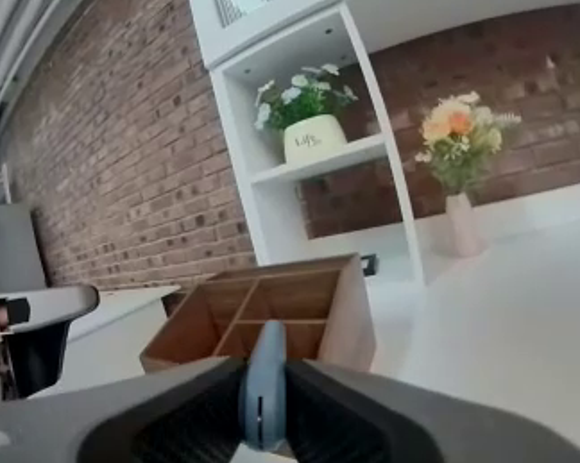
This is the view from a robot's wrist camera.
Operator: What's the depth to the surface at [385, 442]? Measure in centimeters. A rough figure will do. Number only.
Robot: 5
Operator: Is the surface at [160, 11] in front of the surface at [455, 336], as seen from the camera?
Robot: no
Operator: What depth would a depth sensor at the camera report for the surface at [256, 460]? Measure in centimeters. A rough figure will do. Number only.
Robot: 18
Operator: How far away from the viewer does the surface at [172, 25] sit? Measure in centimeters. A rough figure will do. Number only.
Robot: 86
